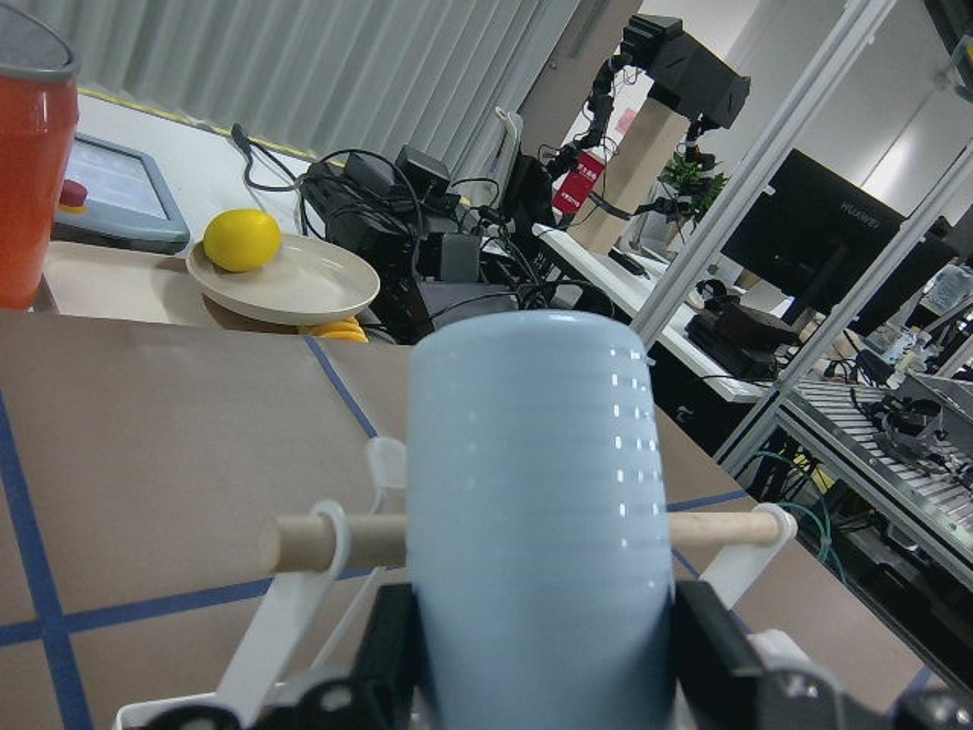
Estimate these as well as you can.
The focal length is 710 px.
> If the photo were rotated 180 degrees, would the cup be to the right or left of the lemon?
Left.
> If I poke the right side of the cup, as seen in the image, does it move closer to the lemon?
Yes.
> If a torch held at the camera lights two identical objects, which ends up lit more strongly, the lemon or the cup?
The cup.
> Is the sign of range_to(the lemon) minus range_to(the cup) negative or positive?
Positive.
